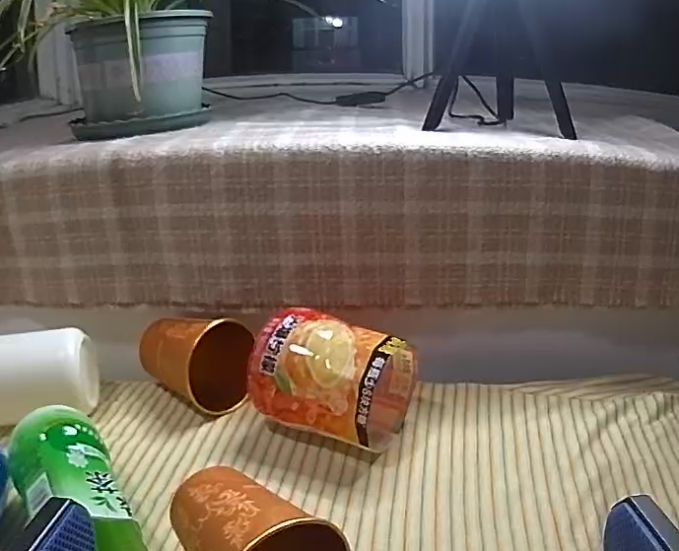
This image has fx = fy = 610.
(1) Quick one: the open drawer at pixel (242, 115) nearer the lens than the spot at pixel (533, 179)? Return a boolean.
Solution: I can't tell, because I don't see any open drawer.
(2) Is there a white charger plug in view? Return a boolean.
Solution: false
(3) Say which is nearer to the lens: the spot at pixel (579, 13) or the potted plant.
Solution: The potted plant is closest.
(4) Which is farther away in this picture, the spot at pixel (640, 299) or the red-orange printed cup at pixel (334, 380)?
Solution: The farther one is the spot at pixel (640, 299).
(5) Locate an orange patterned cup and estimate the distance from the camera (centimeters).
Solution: (196, 361), 45.0 cm
